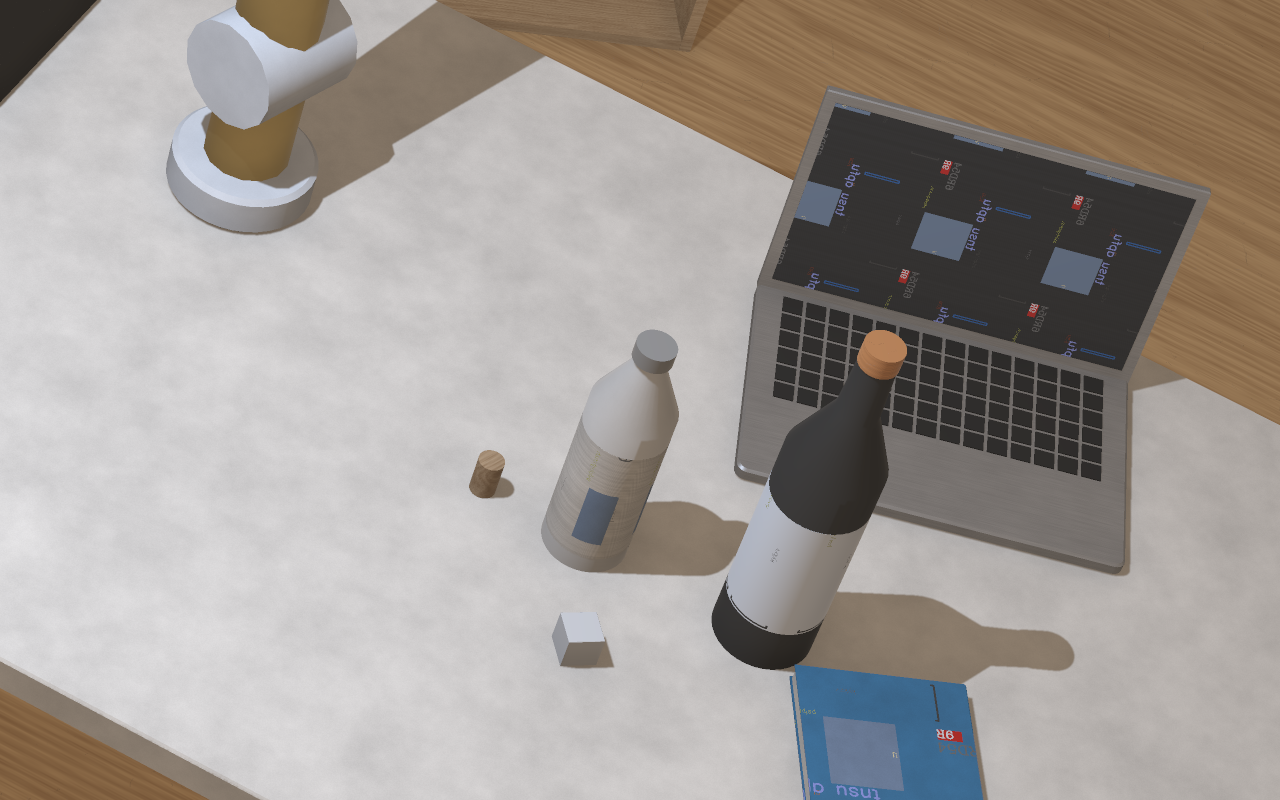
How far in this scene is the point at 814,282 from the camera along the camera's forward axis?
307.8 cm

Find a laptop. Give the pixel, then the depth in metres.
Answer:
(980, 313), 3.086 metres

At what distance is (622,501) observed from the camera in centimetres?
279.3

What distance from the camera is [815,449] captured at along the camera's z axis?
2691 mm

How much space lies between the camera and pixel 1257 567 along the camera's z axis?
3.029 meters

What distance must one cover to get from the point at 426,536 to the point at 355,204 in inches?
13.19

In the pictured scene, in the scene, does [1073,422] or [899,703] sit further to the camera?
[1073,422]

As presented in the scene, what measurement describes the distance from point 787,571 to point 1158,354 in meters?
1.773

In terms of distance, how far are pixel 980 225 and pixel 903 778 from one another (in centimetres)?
48.7

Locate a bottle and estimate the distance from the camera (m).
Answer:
(614, 459), 2.762 m

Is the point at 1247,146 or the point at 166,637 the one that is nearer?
the point at 166,637

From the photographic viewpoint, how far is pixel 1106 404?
3092 mm

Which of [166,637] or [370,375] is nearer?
[166,637]

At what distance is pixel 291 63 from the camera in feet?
9.479

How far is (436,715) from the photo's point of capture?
272.0cm

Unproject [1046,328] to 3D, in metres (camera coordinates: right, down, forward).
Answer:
(0.319, -0.056, 3.091)

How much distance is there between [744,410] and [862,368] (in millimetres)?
348

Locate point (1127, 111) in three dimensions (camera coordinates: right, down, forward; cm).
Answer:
(58.5, -34.6, 473.4)

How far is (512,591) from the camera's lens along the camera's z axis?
110.84 inches
